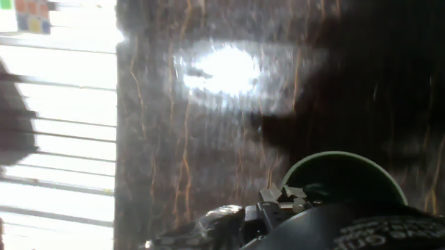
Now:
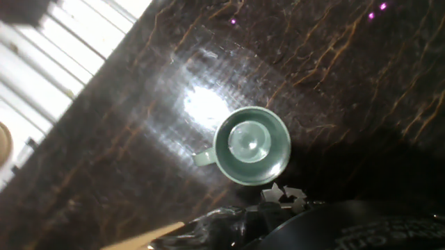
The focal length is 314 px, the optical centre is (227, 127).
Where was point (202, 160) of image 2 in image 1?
hidden
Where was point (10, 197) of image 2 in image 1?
out of view
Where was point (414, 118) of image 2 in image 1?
out of view
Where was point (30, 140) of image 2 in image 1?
out of view
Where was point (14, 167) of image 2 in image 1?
out of view
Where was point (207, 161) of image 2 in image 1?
hidden
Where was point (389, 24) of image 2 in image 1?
out of view
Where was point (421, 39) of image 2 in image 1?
out of view
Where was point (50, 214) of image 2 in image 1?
out of view
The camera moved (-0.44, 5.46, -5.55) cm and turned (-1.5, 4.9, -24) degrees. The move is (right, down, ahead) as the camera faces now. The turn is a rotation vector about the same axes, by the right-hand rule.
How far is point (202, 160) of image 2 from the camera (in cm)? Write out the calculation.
In image 1: hidden, so can't triangulate
Estimated depth ≈ 42.9 cm
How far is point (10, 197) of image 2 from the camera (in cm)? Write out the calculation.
In image 1: out of view, so can't triangulate
Estimated depth ≈ 44.4 cm
